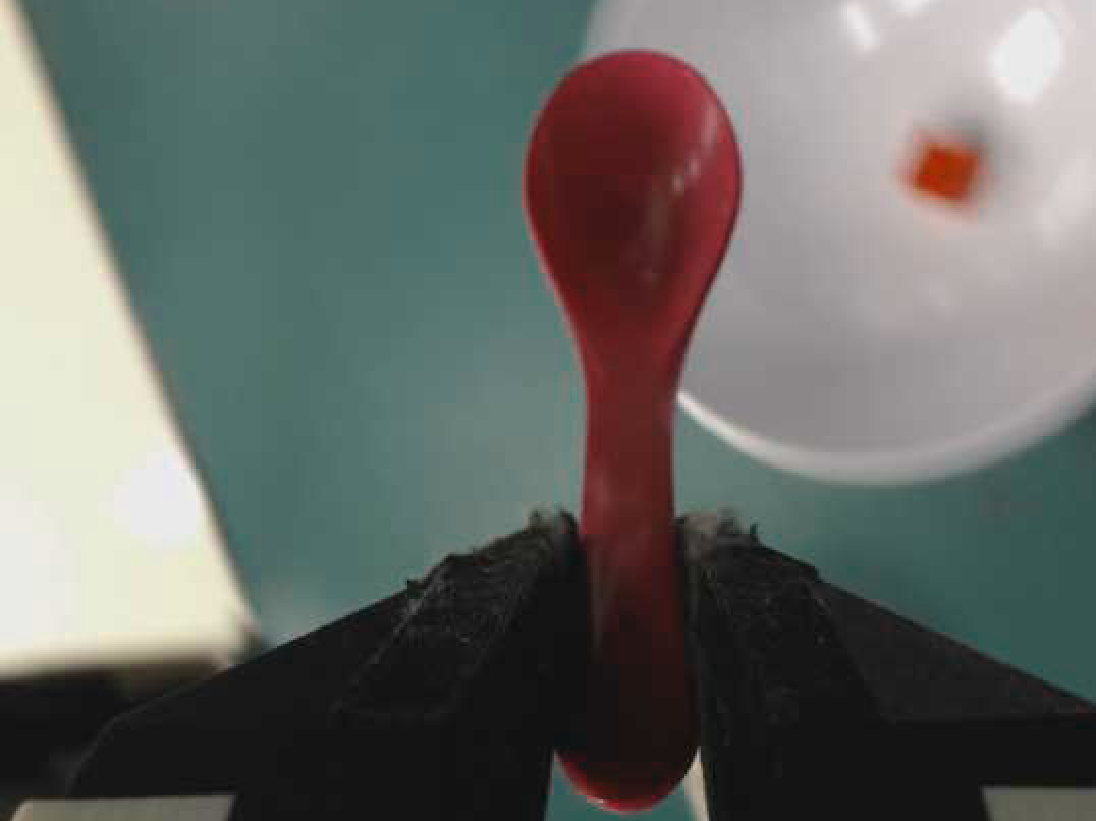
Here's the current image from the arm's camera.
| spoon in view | Y. |
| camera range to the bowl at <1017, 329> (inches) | 11 |
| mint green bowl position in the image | Not in this picture. |
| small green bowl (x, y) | No small green bowl in view. |
